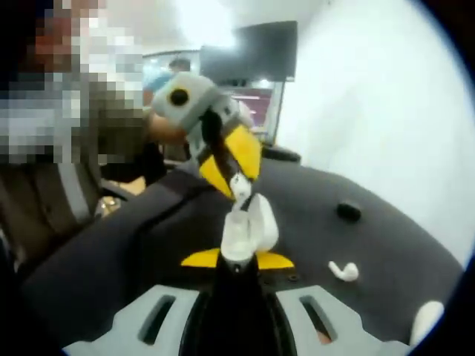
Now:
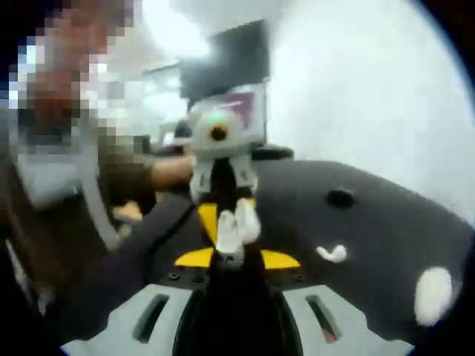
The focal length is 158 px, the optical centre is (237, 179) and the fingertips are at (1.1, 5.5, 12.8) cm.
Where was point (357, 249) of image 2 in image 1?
[365, 269]
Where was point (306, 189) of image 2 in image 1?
[313, 196]
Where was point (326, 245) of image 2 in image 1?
[337, 261]
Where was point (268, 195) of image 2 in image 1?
[274, 196]
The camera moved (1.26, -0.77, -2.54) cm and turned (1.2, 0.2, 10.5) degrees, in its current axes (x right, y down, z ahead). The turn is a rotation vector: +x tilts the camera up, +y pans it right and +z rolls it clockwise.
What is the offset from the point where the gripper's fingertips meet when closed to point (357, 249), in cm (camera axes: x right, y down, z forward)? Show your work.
Match in image 1: (365, 269)
Lens distortion: too large to triangulate
Estimated depth ≈ 12.4 cm
Right of the camera ≈ 13.4 cm
Down from the camera ≈ 7.8 cm
From the fingertips = (right, down, depth) − fingertips = (13.4, 7.8, 12.4) − (1.1, 5.5, 12.8) = (12.3, 2.3, -0.4) cm
Between the fingers? no
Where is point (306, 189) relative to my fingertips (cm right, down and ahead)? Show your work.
Match in image 1: (313, 196)
Lens distortion: too large to triangulate
Estimated depth ≈ 33.4 cm
Right of the camera ≈ 15.8 cm
Down from the camera ≈ 2.3 cm
From the fingertips = (right, down, depth) − fingertips = (15.8, 2.3, 33.4) − (1.1, 5.5, 12.8) = (14.7, -3.2, 20.6) cm
Between the fingers? no
